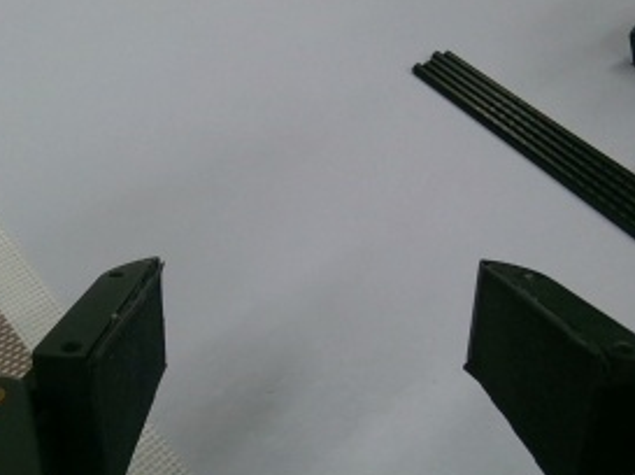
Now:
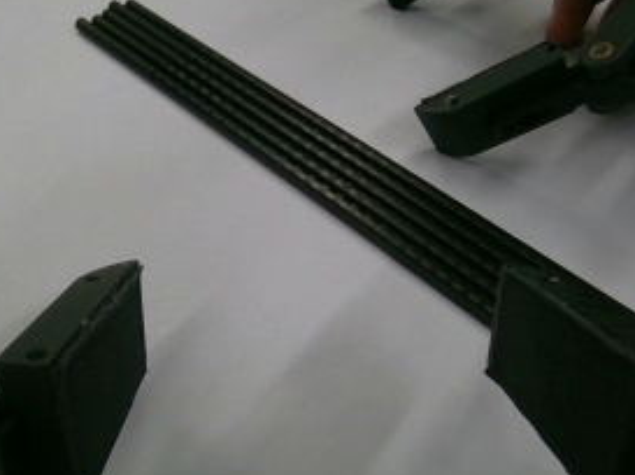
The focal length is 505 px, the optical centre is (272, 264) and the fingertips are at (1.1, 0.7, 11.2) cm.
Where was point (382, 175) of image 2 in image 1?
out of view
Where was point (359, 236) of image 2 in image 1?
[633, 238]
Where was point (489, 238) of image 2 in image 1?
out of view
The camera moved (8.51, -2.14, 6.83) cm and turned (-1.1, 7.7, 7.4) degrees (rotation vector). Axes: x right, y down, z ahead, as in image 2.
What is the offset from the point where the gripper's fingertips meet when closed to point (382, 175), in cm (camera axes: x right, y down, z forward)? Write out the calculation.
In image 1: out of view, so can't triangulate
Depth by eye ≈ 14.7 cm
Right of the camera = (x − centre x) × depth / focal length = (382 − 272) × 14.7 / 505 = 3.2 cm
Down from the camera = (y − centre y) × depth / focal length = (175 − 264) × 14.7 / 505 = -2.6 cm
From the fingertips = (right, down, depth) − fingertips = (3.2, -2.6, 14.7) − (1.1, 0.7, 11.2) = (2.1, -3.3, 3.5) cm
If I closed now, would that point be between the fingertips? no
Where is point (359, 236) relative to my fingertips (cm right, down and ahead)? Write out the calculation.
In image 1: (633, 238)
Lens distortion: small
With the camera's turn undone = (633, 238) rotated by (1.1, -7.7, -7.4) degrees = (533, 192)
Disparity in x = 533 − 359 = 174 px
Pixels from centre = 533 − 272 = 261 px
Depth = (focal length × move right − pixels from centre × move ahead) / disparity = (505 × 8.51 − 261 × 6.83) / 174 = (4297.55 − 1782.63) / 174 = 2514.92 / 174 = 14.5 cm
Right of the camera = (x − centre x) × depth / focal length = (359 − 272) × 14.5 / 505 = 2.5 cm
Down from the camera = (y − centre y) × depth / focal length = (236 − 264) × 14.5 / 505 = -0.8 cm
From the fingertips = (right, down, depth) − fingertips = (2.5, -0.8, 14.5) − (1.1, 0.7, 11.2) = (1.4, -1.5, 3.3) cm
If I closed now, would that point be between the fingertips? no
